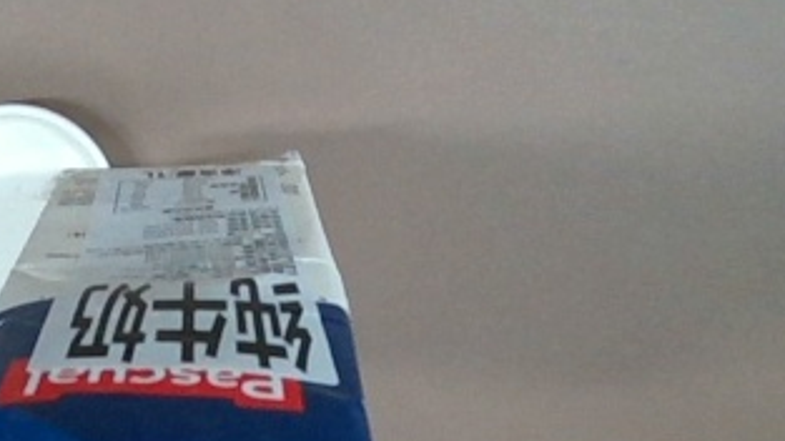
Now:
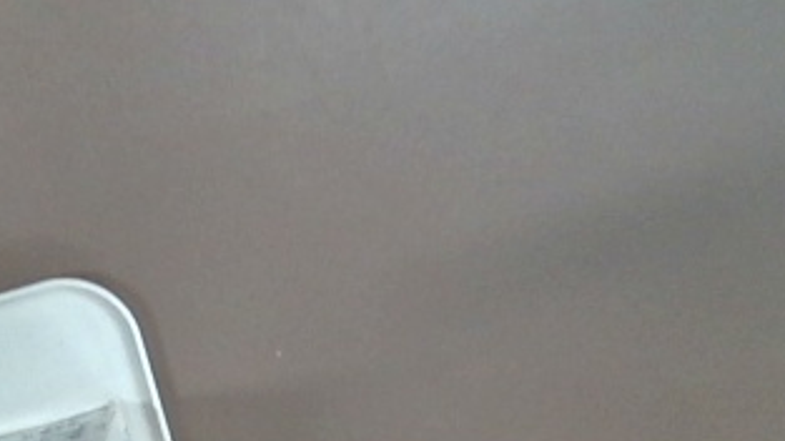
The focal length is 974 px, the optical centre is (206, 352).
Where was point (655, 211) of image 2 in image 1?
out of view
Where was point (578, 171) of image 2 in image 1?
[730, 56]
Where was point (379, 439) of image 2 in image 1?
[401, 363]
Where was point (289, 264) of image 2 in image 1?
[323, 126]
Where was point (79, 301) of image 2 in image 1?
[44, 136]
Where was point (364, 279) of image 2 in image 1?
[418, 160]
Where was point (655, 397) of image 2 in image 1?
[759, 364]
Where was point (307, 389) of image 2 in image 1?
hidden
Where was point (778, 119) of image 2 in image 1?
out of view
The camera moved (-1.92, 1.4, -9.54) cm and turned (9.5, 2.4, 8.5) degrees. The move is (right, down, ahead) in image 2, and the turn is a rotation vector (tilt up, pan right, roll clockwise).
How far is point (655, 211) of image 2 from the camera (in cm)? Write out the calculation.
In image 1: out of view, so can't triangulate
Depth ≈ 44.8 cm
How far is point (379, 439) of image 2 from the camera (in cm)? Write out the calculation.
In image 1: (401, 363)
Lens distortion: small
With the camera's turn undone = (401, 363) rotated by (-9.5, -2.4, -8.5) degrees = (373, 499)
Parallax in y = 499 − 439 = 60 px
Pixels from centre = 499 − 352 = 147 px
Depth = (focal length × move down − pixels from centre × move ahead) / parallax = (974 × 1.4 − 147 × (-9.54)) / 60 = (1363.6 − (-1402.38)) / 60 = 2765.98 / 60 = 46.1 cm
